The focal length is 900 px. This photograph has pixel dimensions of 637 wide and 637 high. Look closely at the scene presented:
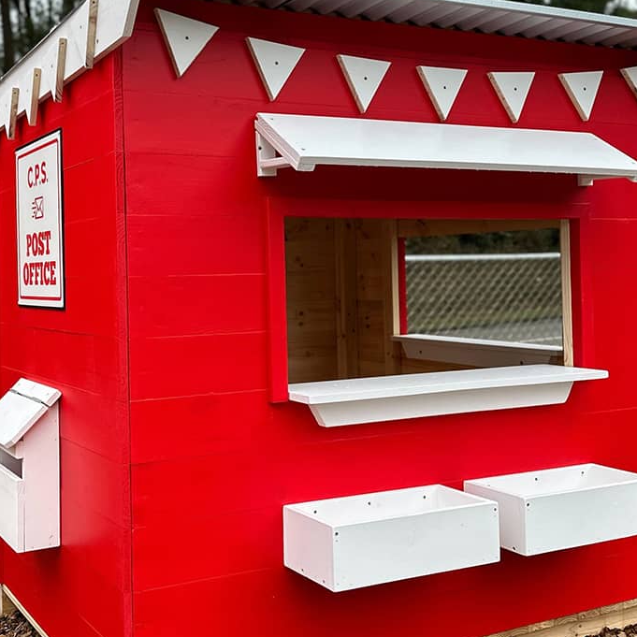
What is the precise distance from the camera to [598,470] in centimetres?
344

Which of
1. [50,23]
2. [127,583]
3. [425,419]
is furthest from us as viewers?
[50,23]

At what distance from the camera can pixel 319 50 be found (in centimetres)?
294

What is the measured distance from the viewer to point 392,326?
5.34 m

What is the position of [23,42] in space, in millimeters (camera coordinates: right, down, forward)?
(-5321, -4981, 16242)

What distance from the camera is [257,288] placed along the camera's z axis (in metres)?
2.85

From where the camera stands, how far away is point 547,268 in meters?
17.0

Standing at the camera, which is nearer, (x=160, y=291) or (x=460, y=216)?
(x=160, y=291)

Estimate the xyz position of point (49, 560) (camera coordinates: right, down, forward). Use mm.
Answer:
(-990, 890, 3294)

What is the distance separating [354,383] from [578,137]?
1252 mm

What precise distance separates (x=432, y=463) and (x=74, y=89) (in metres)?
1.74

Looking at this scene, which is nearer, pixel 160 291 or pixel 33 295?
pixel 160 291

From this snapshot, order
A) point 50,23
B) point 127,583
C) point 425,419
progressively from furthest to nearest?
point 50,23
point 425,419
point 127,583

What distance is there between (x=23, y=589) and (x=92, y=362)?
4.29ft

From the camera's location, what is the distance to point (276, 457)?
2866mm

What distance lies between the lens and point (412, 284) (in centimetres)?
1297

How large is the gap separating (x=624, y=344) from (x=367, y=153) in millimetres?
1470

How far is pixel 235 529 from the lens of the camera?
9.21 feet

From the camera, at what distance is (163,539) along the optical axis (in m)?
2.69

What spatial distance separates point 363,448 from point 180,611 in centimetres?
78

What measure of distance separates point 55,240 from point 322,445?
115 cm

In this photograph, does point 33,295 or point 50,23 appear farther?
point 50,23

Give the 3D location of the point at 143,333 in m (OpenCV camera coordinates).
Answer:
(-0.52, 0.04, 2.66)
